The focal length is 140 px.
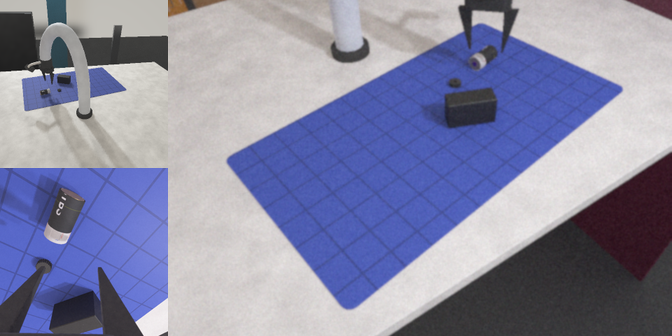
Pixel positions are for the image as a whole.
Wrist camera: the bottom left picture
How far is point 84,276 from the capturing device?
0.25 m

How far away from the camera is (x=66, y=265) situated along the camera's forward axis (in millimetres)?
240

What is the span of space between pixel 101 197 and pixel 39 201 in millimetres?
81

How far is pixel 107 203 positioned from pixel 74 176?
0.05 meters

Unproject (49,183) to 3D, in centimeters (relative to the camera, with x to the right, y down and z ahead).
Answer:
(-4.3, -8.5, 17.2)

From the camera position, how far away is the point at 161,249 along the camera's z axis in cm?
22.2

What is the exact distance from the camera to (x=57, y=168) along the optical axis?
16.4 centimetres

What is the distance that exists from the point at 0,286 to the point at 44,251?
122 millimetres

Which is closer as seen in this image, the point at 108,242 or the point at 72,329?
the point at 108,242

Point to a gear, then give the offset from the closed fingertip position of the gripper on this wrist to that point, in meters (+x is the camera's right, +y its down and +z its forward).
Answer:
[45, 263], offset (-0.048, 0.000, 0.064)

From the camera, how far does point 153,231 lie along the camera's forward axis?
0.21 meters

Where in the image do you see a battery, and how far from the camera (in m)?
[63, 216], 0.161 m

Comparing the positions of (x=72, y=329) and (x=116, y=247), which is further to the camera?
(x=72, y=329)

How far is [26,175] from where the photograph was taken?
0.17m

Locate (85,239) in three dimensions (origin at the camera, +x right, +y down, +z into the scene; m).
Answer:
(0.003, -0.019, 0.213)

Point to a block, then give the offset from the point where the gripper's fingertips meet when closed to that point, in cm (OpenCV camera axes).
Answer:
(77, 314), offset (0.3, 9.1, 8.1)

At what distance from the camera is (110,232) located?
0.21 meters

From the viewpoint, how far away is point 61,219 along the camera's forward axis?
163 millimetres

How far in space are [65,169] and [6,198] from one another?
0.08 metres
